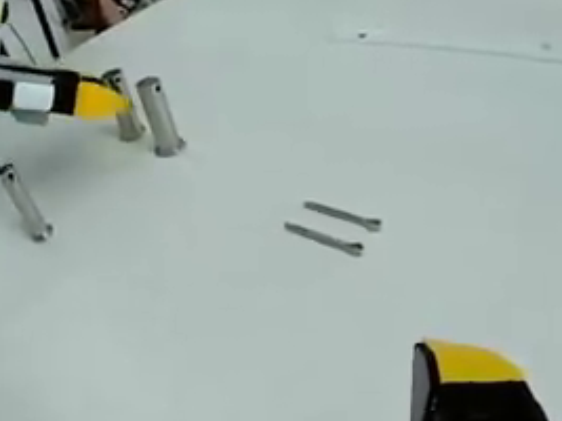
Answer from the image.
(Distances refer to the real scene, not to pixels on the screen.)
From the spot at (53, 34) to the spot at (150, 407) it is 210.7 centimeters.
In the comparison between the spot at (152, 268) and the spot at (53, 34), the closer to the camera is the spot at (152, 268).
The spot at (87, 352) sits 21.5 centimeters from the camera.
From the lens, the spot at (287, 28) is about 54.7 centimeters away.
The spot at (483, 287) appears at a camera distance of 21.6 centimeters.
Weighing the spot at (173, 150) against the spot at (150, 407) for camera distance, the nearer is the spot at (150, 407).
